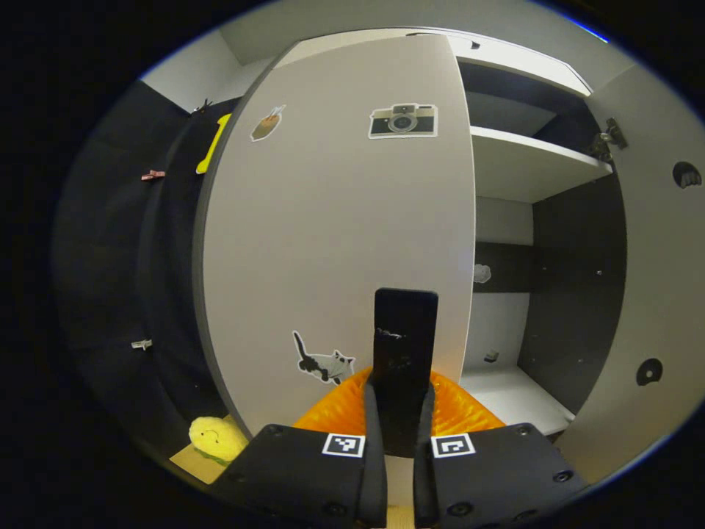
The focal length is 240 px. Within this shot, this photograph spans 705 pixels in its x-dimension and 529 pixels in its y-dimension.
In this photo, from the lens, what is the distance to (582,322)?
22.0cm

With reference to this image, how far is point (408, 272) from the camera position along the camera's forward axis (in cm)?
15.9

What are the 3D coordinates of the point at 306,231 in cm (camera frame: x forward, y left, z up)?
(18.0, 3.7, 2.9)

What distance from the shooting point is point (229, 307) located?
0.208 metres

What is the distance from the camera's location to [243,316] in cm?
20.3

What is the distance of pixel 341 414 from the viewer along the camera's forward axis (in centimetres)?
8.8

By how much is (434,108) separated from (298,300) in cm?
21.7

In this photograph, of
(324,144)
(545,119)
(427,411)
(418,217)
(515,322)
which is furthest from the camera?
(515,322)

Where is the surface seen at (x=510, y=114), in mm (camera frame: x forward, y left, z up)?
(293, -287, 344)

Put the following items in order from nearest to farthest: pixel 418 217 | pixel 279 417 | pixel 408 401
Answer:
pixel 408 401
pixel 418 217
pixel 279 417

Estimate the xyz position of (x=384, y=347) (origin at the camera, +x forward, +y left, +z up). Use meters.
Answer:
(0.119, -0.016, -0.051)

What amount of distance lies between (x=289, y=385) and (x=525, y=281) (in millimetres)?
512

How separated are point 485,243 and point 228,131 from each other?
0.514 m

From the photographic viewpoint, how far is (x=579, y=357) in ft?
0.683

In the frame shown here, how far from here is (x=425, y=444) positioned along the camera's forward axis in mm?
59

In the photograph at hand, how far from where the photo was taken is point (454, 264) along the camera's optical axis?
0.149 m

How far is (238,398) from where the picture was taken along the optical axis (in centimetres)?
22.0

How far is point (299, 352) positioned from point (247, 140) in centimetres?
24.1

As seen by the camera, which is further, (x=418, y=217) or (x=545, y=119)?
(x=545, y=119)

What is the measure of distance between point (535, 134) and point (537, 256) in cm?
33.1

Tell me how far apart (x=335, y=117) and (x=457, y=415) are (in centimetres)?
26.0

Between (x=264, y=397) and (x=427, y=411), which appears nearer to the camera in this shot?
(x=427, y=411)
